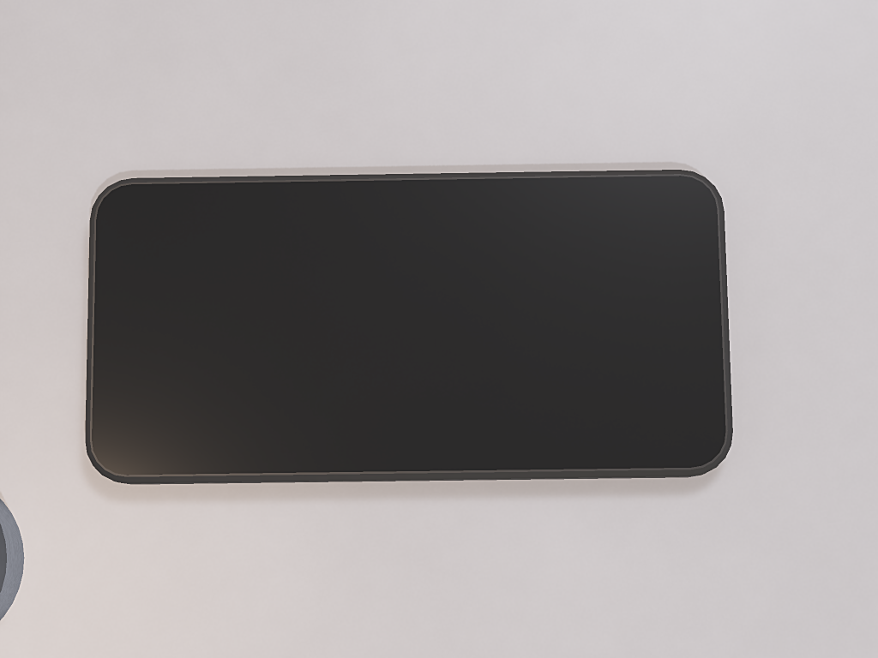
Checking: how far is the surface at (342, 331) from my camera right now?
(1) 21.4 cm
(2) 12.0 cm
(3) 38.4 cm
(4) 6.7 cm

3

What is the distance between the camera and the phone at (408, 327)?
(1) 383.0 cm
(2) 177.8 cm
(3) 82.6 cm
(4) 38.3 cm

4

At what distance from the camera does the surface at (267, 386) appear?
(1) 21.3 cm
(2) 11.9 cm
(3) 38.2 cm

3

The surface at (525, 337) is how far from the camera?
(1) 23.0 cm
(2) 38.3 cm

2

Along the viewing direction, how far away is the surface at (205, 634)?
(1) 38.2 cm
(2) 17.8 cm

1

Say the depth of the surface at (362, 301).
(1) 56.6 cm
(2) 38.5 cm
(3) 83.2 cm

2

